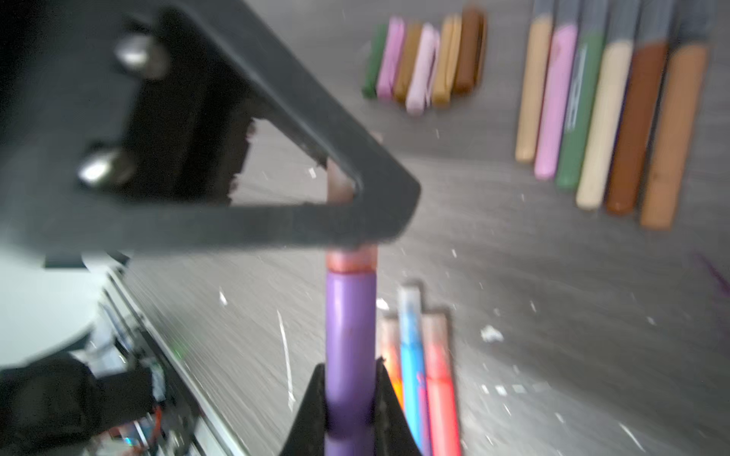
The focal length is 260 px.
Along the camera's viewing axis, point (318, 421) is 62 millimeters out.
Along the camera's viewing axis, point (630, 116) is 125 millimeters out.
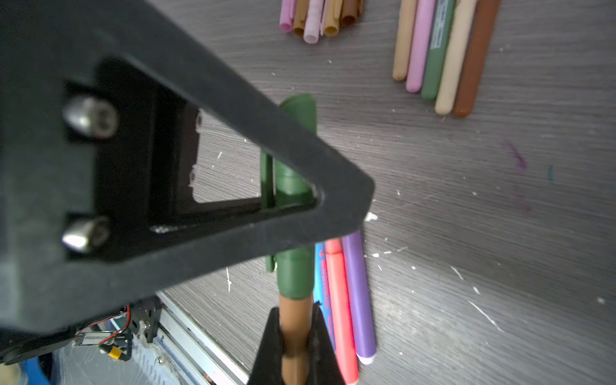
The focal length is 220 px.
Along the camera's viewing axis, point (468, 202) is 142 millimeters out.
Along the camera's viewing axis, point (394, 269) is 162 millimeters out.
